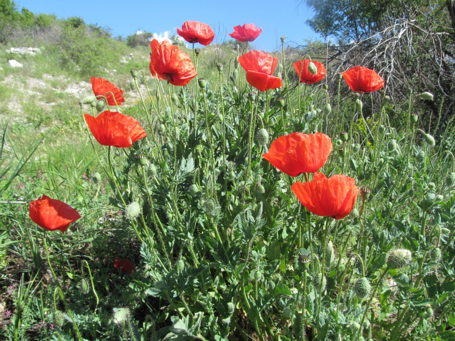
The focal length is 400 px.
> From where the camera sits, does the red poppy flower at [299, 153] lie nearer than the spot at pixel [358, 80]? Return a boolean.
True
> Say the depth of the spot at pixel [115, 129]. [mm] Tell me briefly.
486 mm.
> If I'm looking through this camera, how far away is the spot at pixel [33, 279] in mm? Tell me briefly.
574 mm.
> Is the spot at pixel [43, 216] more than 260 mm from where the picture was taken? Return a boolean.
True
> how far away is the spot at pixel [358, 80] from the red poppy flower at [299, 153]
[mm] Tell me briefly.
195 mm or so.
